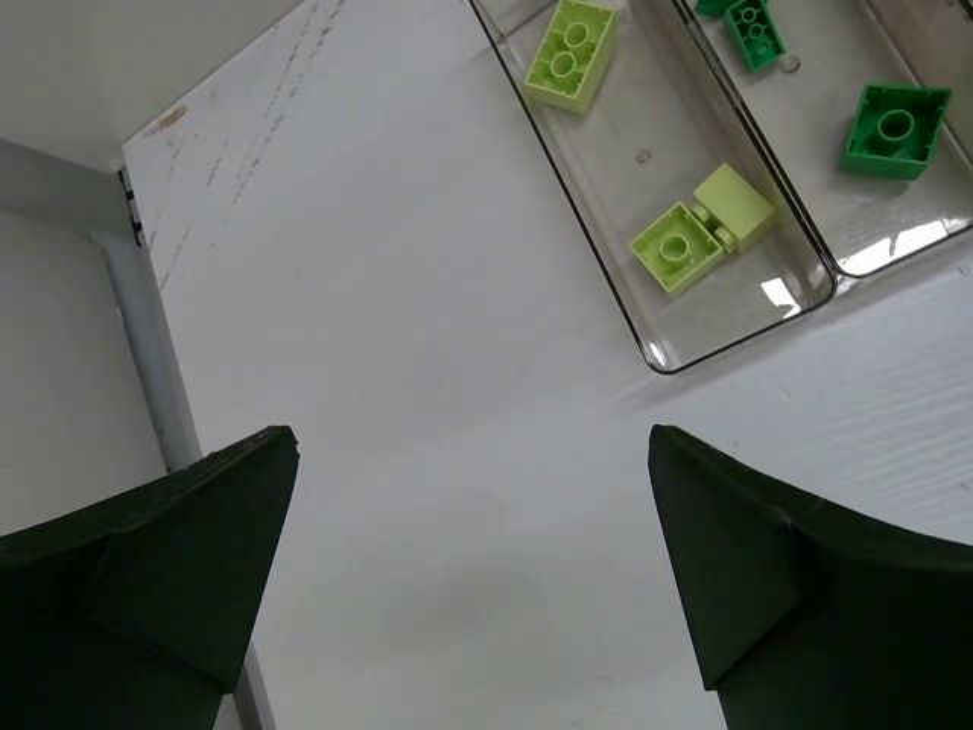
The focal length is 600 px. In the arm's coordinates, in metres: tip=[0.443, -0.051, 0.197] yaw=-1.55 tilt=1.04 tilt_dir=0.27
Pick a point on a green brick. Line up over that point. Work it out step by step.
Green brick: at (569, 67)
Where the gripper would land: (612, 435)
Error right in the image ≈ -0.011 m
Error up in the image ≈ 0.193 m
Image right, in the arm's axes = (cos(yaw), sin(yaw)) = (cos(-1.55), sin(-1.55)) = (0.021, -1.000)
Image up, in the arm's axes = (-sin(yaw), cos(yaw)) = (1.000, 0.021)
Move = error right × image right + error up × image up = -0.011 × (0.021, -1.000) + 0.193 × (1.000, 0.021) = (0.193, 0.015) m
Target = tip + move = (0.443, -0.051) + (0.193, 0.015) = (0.636, -0.036) m
Length of the move = √(0.193² + 0.015²) = 0.194 m
Lined up before moving (within 0.02 m)? 0.194 ≥ 0.02, so no
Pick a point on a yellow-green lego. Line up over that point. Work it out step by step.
Yellow-green lego: at (732, 209)
Where the gripper would land: (612, 435)
Error right in the image ≈ 0.064 m
Error up in the image ≈ 0.099 m
Image right, in the arm's axes = (cos(yaw), sin(yaw)) = (cos(-1.55), sin(-1.55)) = (0.021, -1.000)
Image up, in the arm's axes = (-sin(yaw), cos(yaw)) = (1.000, 0.021)
Move = error right × image right + error up × image up = 0.064 × (0.021, -1.000) + 0.099 × (1.000, 0.021) = (0.100, -0.062) m
Target = tip + move = (0.443, -0.051) + (0.100, -0.062) = (0.543, -0.113) m
Length of the move = √(0.100² + (-0.062)²) = 0.118 m
Lined up before moving (within 0.02 m)? 0.118 ≥ 0.02, so no
